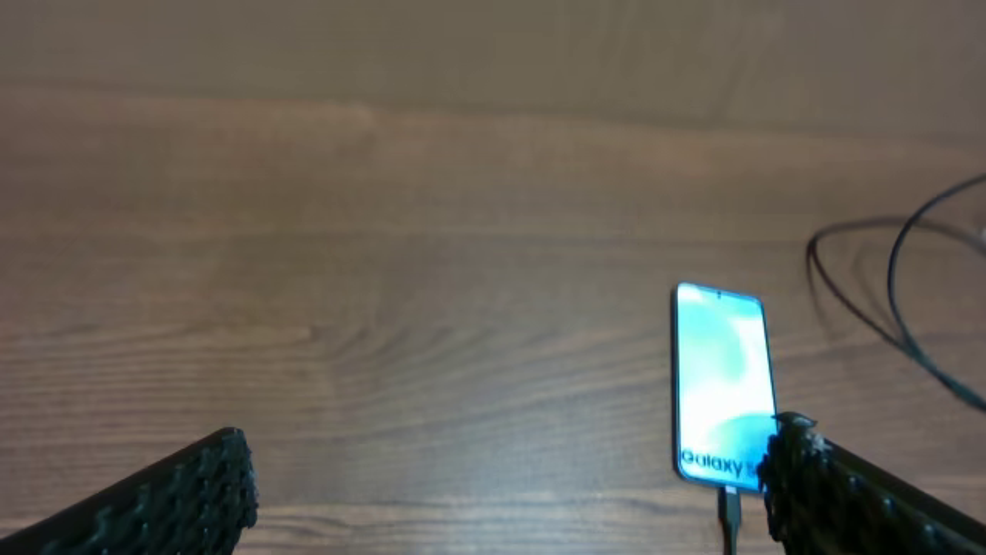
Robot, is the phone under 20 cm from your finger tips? Nope
